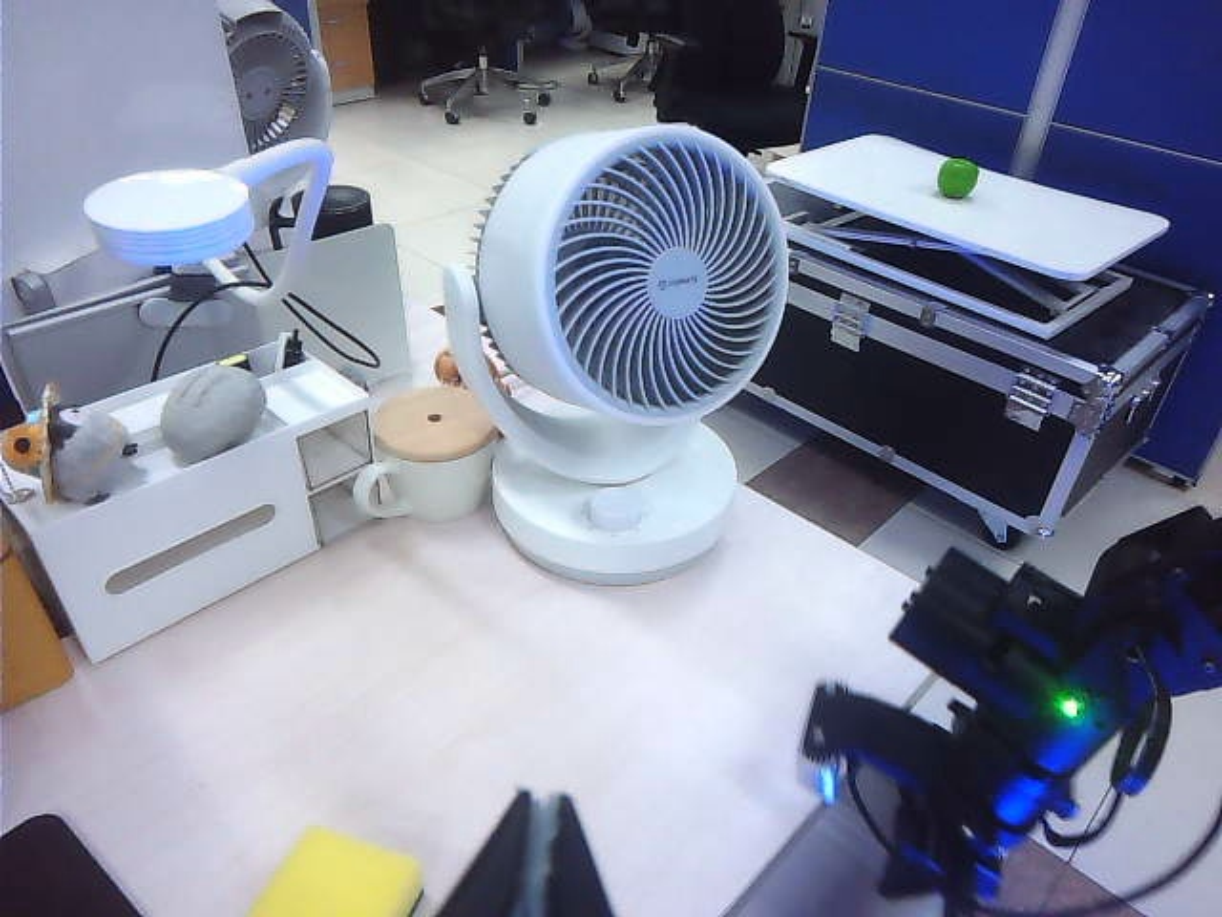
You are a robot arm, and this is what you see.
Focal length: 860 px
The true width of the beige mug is 9 cm.
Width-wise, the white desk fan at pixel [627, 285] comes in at 23 cm.
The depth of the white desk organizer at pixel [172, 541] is 60 cm.
